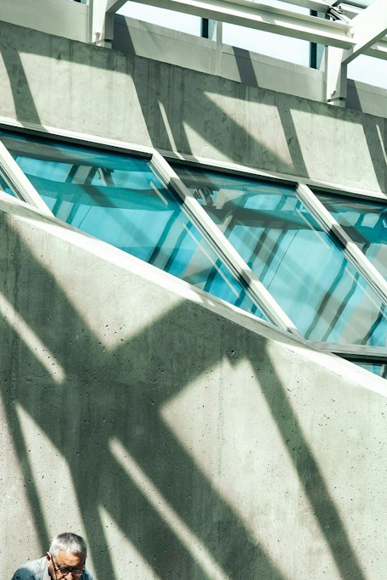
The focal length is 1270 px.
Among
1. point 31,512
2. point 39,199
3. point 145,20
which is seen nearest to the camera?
point 31,512

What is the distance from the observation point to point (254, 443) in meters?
8.20

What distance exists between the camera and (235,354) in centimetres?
819

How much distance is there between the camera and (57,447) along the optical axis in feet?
25.0

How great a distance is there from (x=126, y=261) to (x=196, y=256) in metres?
1.50

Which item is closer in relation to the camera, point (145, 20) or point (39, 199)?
point (39, 199)

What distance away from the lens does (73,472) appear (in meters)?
7.64

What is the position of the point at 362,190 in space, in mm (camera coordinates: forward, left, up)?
(11539, -1546, 907)

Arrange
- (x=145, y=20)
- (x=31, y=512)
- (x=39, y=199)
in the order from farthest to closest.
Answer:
(x=145, y=20), (x=39, y=199), (x=31, y=512)

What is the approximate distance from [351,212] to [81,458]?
4454 mm

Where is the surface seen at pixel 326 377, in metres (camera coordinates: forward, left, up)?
(8.46, -0.89, -0.58)

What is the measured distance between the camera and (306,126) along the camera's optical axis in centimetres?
1125

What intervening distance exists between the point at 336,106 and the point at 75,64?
9.64ft

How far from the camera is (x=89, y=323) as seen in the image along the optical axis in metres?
7.78

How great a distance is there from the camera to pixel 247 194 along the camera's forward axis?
10508mm

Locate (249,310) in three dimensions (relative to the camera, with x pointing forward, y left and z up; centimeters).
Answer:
(920, -40, -15)

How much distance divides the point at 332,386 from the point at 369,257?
2.59m

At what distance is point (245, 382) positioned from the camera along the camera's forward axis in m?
8.22

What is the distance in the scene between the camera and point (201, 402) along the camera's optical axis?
8069 mm

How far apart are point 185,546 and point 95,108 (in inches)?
145

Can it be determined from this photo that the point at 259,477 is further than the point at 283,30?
No

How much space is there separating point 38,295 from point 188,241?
210 centimetres
